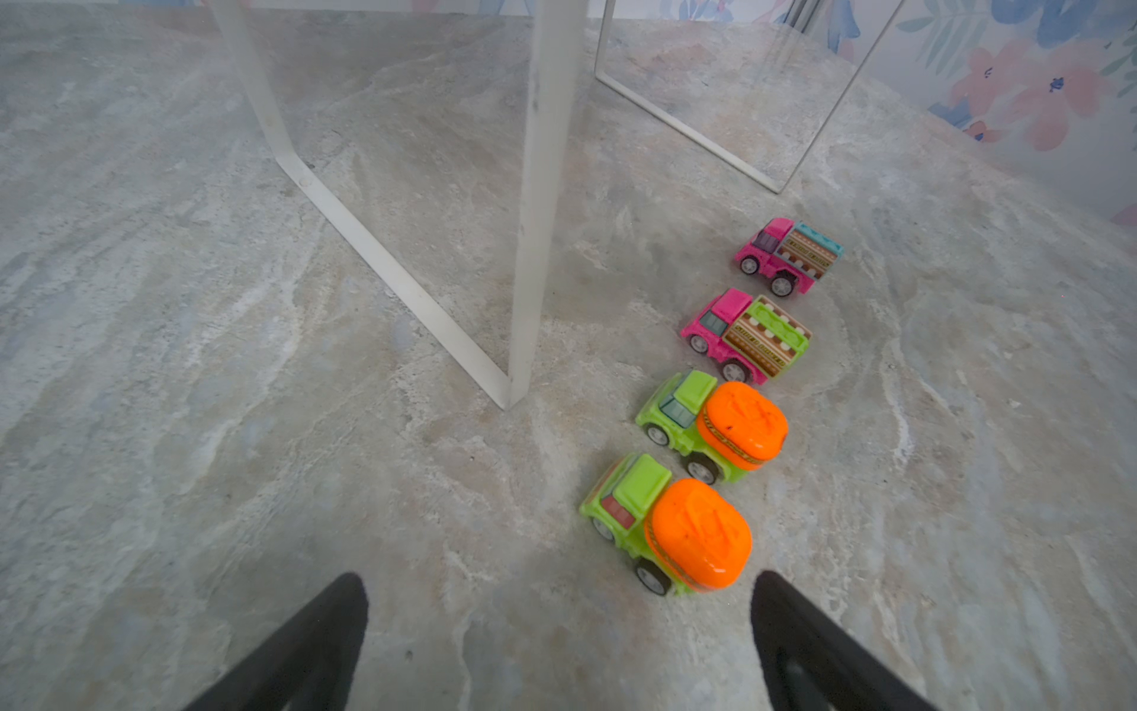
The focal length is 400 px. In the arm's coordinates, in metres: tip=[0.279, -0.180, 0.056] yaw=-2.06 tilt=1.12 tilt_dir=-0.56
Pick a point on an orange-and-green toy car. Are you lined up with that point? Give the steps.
Orange-and-green toy car: pixel (712, 420)
Where the gripper would land if lowered vertically: (534, 621)
Gap right in the picture ≈ 0.063 m
Gap up in the picture ≈ 0.057 m
Picture right, in the arm's axes = (cos(yaw), sin(yaw)) = (cos(-2.06), sin(-2.06)) = (-0.470, -0.883)
Picture up, in the arm's axes = (-sin(yaw), cos(yaw)) = (0.883, -0.470)
Move = gap right * picture right + gap up * picture up = 0.063 * (-0.470, -0.883) + 0.057 * (0.883, -0.470) = (0.021, -0.082) m
New position = tip + move = (0.279, -0.180) + (0.021, -0.082) = (0.300, -0.262) m
Distance to move = sqrt(0.021^2 + (-0.082)^2) = 0.085 m
Lined up (within 0.02 m)? 0.085 >= 0.02, so no
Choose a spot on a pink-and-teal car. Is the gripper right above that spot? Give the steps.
Pink-and-teal car: pixel (787, 253)
Where the gripper would land if lowered vertically: (534, 621)
Gap right in the picture ≈ 0.143 m
Gap up in the picture ≈ 0.172 m
Picture right, in the arm's axes = (cos(yaw), sin(yaw)) = (cos(-2.06), sin(-2.06)) = (-0.470, -0.883)
Picture up, in the arm's axes = (-sin(yaw), cos(yaw)) = (0.883, -0.470)
Move = gap right * picture right + gap up * picture up = 0.143 * (-0.470, -0.883) + 0.172 * (0.883, -0.470) = (0.085, -0.207) m
New position = tip + move = (0.279, -0.180) + (0.085, -0.207) = (0.364, -0.387) m
Distance to move = sqrt(0.085^2 + (-0.207)^2) = 0.224 m
Lined up (within 0.02 m)? 0.224 >= 0.02, so no
